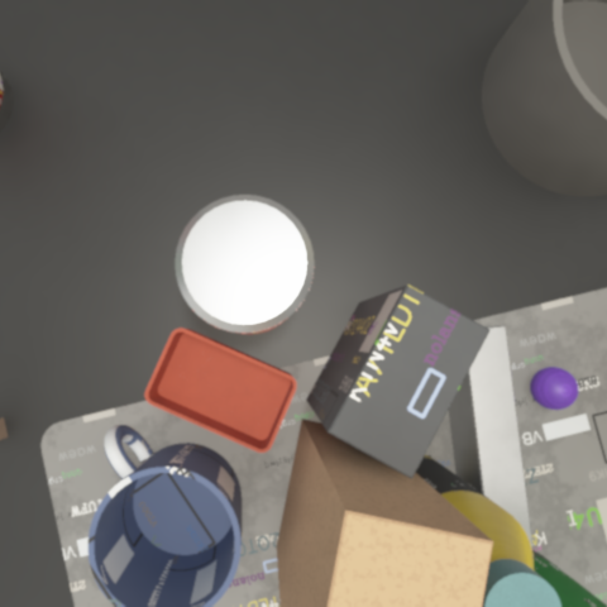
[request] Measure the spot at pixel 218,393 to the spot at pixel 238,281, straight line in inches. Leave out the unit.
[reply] 5
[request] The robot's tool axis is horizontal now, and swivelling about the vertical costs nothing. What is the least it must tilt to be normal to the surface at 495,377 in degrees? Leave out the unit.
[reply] 90
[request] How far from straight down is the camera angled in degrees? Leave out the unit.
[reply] 6
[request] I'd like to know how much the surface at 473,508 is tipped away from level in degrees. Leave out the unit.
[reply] 64
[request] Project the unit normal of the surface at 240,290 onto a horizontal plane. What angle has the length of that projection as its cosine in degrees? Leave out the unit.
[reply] 90
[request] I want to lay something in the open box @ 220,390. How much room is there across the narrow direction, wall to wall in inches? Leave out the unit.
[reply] 2
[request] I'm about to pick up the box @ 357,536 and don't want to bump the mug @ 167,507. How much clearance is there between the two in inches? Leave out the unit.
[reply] 1
